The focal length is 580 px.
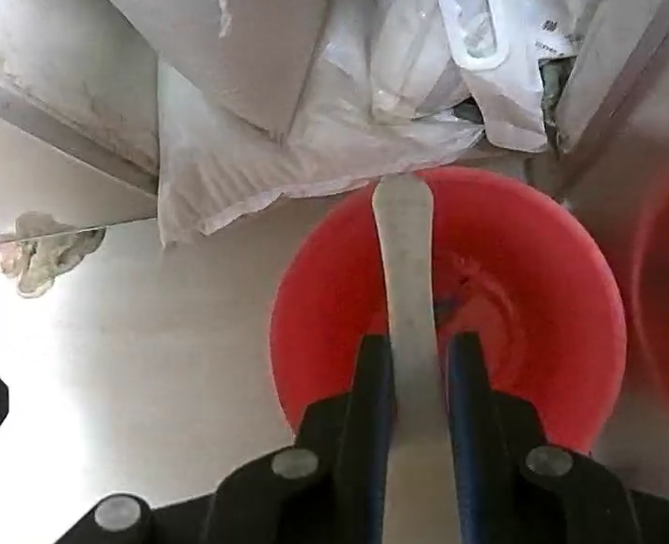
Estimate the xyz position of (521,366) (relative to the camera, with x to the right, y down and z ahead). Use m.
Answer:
(0.170, 0.090, 0.508)

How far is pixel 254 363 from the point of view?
23.74 inches

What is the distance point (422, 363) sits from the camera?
113 millimetres

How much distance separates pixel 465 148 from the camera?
1.470 feet

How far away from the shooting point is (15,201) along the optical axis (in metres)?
0.482

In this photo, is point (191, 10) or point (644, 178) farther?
point (191, 10)

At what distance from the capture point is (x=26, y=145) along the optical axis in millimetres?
349

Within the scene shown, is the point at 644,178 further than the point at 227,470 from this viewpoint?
No

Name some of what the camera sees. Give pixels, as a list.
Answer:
- red plastic bucket (446, 304)

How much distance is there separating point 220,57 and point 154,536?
1.128ft

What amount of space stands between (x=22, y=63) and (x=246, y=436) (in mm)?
431

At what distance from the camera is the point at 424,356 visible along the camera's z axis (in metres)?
0.114

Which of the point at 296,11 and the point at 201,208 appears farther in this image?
the point at 201,208

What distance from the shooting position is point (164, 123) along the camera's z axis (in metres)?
0.477

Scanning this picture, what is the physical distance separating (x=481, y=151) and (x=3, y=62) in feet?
1.184

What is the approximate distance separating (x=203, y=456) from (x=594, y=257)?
46.9 centimetres

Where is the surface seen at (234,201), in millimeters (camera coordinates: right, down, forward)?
(-86, -58, 483)

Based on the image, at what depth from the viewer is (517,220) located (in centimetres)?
37.8
